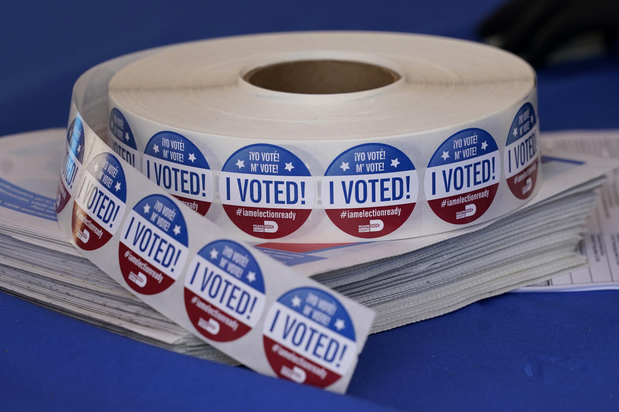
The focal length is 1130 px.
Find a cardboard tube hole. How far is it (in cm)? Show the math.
Location: (321, 77)
Edges: (243, 77), (399, 76)
Span in the image = √((399 − 243)² + (77 − 76)²) = 156 px
Actual span ≈ 8.1 cm
Distance from the camera = focal length × actual span ÷ span in the image = 1130 × 8.1 ÷ 156 = 58.7 cm
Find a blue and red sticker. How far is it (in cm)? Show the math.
Location: (153, 245)
Edges: (146, 293), (160, 194)
Span in the image = √((160 − 146)² + (293 − 194)²) = 100 px
Actual span ≈ 4.0 cm
Distance from the camera = focal length × actual span ÷ span in the image = 1130 × 4.0 ÷ 100 = 45.2 cm
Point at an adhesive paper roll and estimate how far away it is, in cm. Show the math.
Location: (286, 176)
Edges: (63, 225), (535, 117)
Span in the image = √((535 − 63)² + (225 − 117)²) = 484 px
Actual span ≈ 20.6 cm
Distance from the camera = focal length × actual span ÷ span in the image = 1130 × 20.6 ÷ 484 = 48.1 cm
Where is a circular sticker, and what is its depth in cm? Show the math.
Location: (224, 291)
Edges: (224, 240), (224, 340)
Span in the image = 340 − 240 = 100 px
Actual span ≈ 3.9 cm
Distance from the camera = focal length × actual span ÷ span in the image = 1130 × 3.9 ÷ 100 = 44.1 cm
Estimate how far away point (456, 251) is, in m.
0.495
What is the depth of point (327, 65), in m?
0.581
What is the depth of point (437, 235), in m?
0.486
